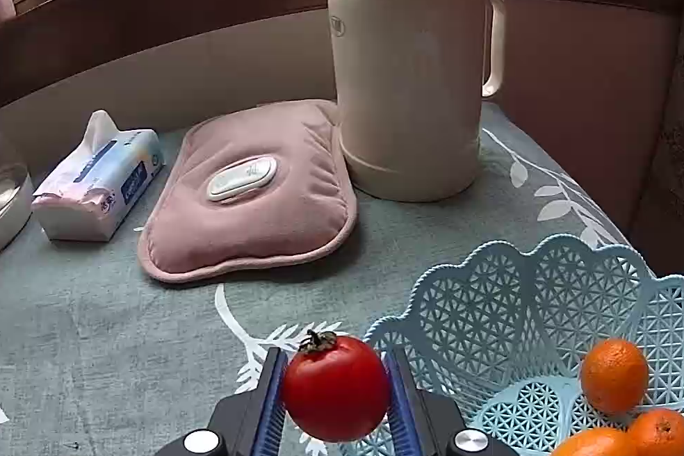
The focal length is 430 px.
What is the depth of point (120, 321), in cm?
27.6
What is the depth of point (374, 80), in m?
0.293
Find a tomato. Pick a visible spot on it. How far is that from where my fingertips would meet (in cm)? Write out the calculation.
Where the fingertips would meet: at (336, 373), depth ≈ 12.9 cm
Tomato: at (335, 390), depth ≈ 10.3 cm
Ahead = object depth - fingertip depth = 10.3 - 12.9 = -2.6 cm
Right of the fingertips ≈ 0.0 cm
Down from the fingertips ≈ -0.3 cm
Total distance = √(ahead² + right² + down²) = √((-2.6)² + 0.0² + (-0.3)²) = 2.6 cm
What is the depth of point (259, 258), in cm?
29.0
